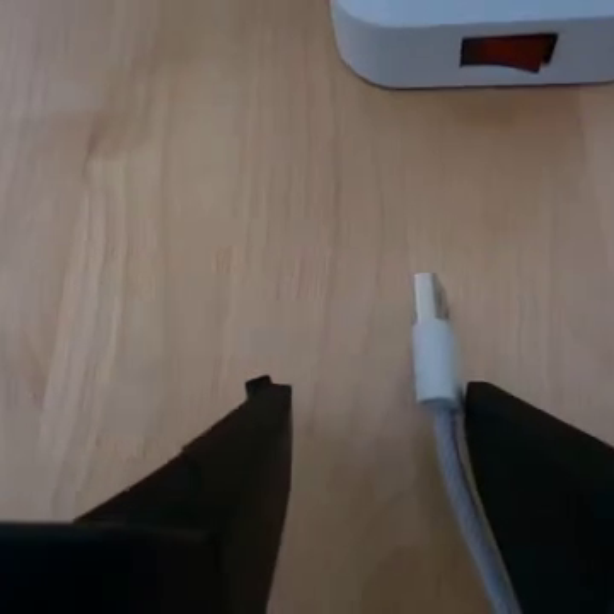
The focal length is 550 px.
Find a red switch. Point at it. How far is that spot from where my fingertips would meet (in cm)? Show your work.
Where the fingertips would meet: pixel (375, 409), depth ≈ 11.0 cm
Red switch: pixel (509, 50), depth ≈ 13.4 cm
Forward = object depth - fingertip depth = 13.4 - 11.0 = 2.4 cm
Right of the fingertips ≈ 3.5 cm
Down from the fingertips ≈ -8.3 cm
Total distance = √(forward² + right² + down²) = √(2.4² + 3.5² + (-8.3)²) = 9.3 cm
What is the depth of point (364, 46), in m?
0.139
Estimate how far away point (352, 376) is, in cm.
12.8
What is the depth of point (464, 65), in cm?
13.9
